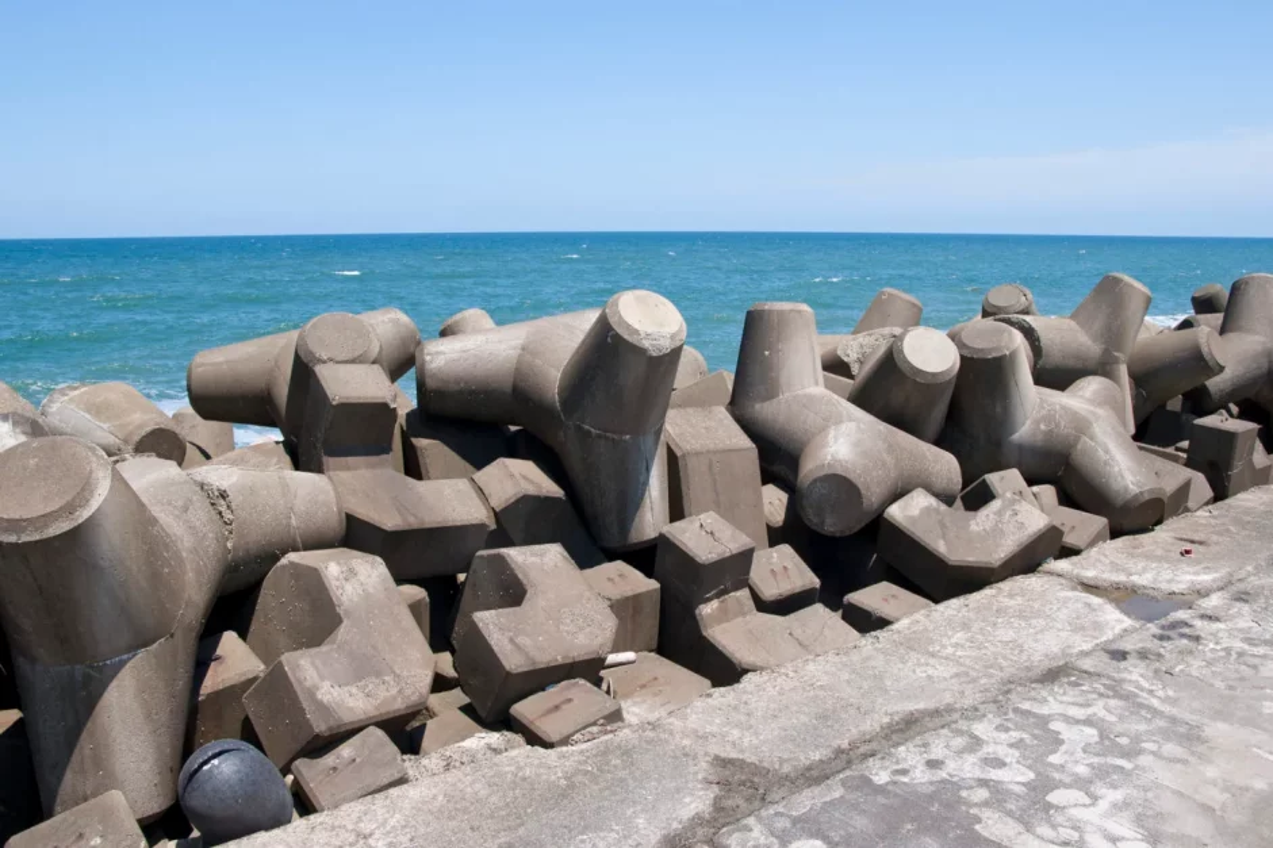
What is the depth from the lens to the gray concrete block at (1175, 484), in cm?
469.5
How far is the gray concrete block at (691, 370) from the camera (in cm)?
547.7
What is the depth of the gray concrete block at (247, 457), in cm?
395.2
